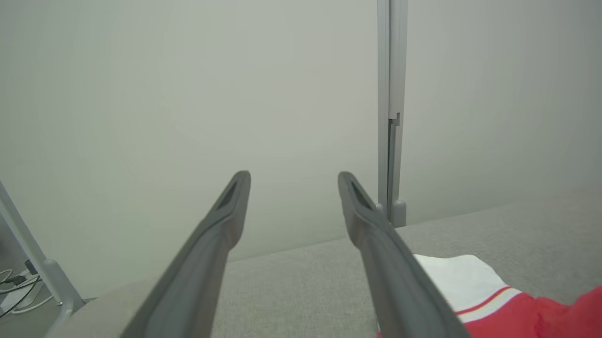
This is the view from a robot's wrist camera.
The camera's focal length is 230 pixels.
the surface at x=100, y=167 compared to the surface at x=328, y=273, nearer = the surface at x=328, y=273
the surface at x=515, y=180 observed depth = 71.1 centimeters
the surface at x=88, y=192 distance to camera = 55.6 centimeters
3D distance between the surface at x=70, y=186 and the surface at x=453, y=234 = 84.0 centimeters
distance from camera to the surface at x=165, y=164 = 55.5 centimeters
